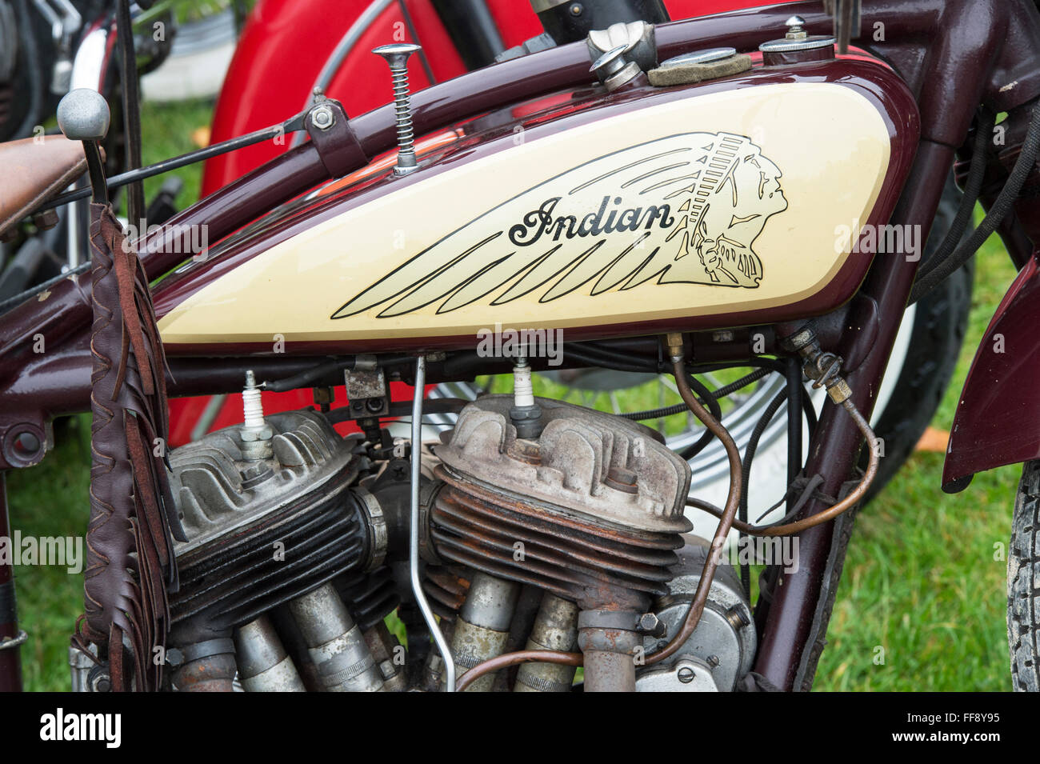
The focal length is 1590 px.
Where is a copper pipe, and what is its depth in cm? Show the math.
Position in the image: (710, 562)
Edge pixels: (463, 690), (725, 430)
Span in pixels = sqrt((725 - 463)**2 + (690 - 430)**2) = 369 px
True span ~ 27.2 cm
Depth = focal length * true span / span in pixels = 1590 * 27.2 / 369 = 117.2 cm
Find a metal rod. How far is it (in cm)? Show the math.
Position in the image: (414, 534)
Edge pixels: (417, 358), (446, 690)
Span in pixels = sqrt((446 - 417)**2 + (690 - 358)**2) = 333 px
True span ~ 24.4 cm
Depth = focal length * true span / span in pixels = 1590 * 24.4 / 333 = 116.5 cm
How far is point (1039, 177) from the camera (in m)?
1.170
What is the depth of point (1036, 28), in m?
1.142
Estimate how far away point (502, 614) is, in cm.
118.0
